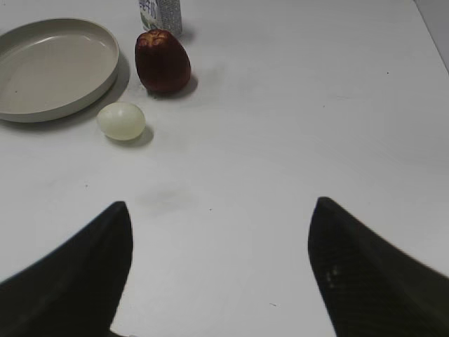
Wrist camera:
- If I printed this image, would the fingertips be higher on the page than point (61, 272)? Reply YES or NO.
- YES.
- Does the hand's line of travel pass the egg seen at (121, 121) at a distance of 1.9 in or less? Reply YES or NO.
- NO
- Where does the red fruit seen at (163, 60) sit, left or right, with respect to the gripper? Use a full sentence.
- From the hand's current position, the red fruit seen at (163, 60) is to the left.
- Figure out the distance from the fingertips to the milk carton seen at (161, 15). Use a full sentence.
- Measured at the fingertips, my distance to the milk carton seen at (161, 15) is 43.7 cm.
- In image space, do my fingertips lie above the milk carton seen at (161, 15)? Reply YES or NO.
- NO.
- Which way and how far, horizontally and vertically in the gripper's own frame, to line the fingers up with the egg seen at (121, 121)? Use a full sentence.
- To center the egg seen at (121, 121) on the tool axis, the gripper moves 10.6 cm left and 4.8 cm down.
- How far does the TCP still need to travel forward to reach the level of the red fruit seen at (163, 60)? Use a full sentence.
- The fingertips would come level with the red fruit seen at (163, 60) after a forward move of 32.0 cm.
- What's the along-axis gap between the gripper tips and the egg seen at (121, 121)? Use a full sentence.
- Depth-wise, along the approach, the egg seen at (121, 121) lies in front of the fingers by 26.1 cm.
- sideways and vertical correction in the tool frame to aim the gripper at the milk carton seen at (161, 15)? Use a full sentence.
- In the gripper's frame, pointing the fingers straight at the milk carton seen at (161, 15) calls for a shift of 7.7 cm left and 5.2 cm up.
